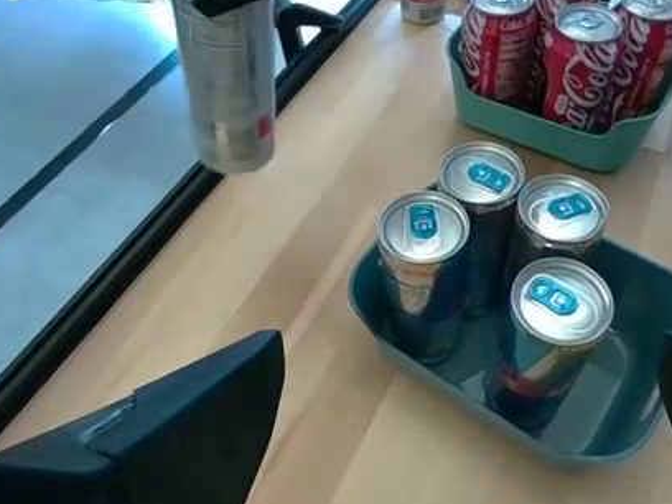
Q1. From where this photo was taken, how far away is point (615, 144)? I need it in m.
A1. 0.448 m

Q2. Distance of point (480, 201) from the lens? I need it in m.
A2. 0.308 m

Q3. the depth at point (653, 270)? I need it in m.
A3. 0.332 m

Q4. For this image, determine the depth of point (145, 272). I need it in m.
A4. 0.486 m

Q5. From the camera's point of view, is point (440, 432) or point (78, 303) farther away?
A5. point (78, 303)

Q6. Next, the distance between point (653, 270) and point (440, 432). I need it in m.
A6. 0.183 m

Q7. I'd like the distance from the camera to point (224, 322). I need it in m.
A7. 0.446 m

